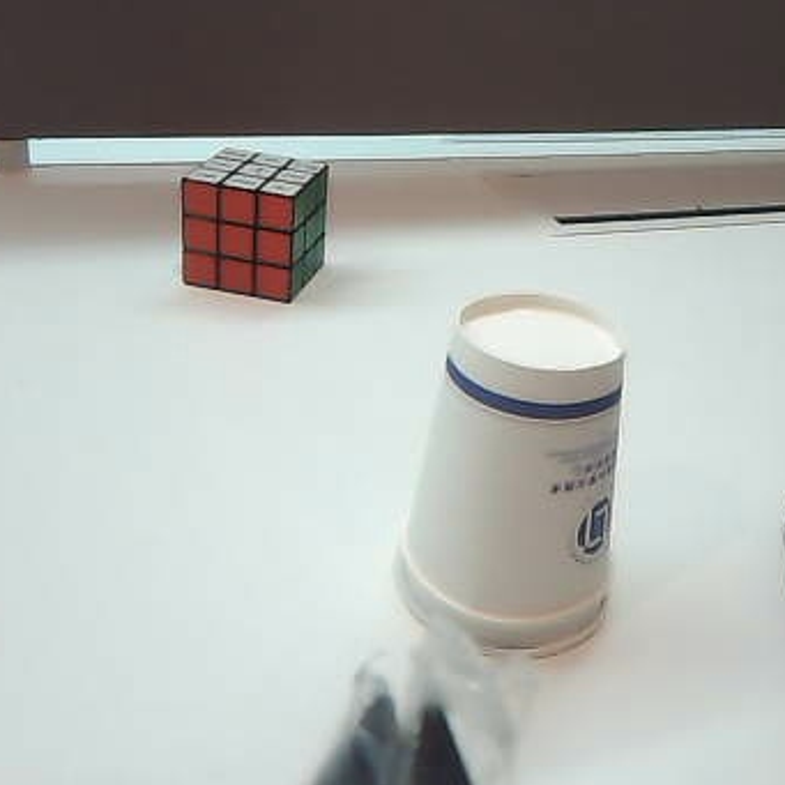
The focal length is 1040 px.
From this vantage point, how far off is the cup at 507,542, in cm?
30.9
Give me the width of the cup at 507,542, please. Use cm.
5.9
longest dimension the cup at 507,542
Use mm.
109
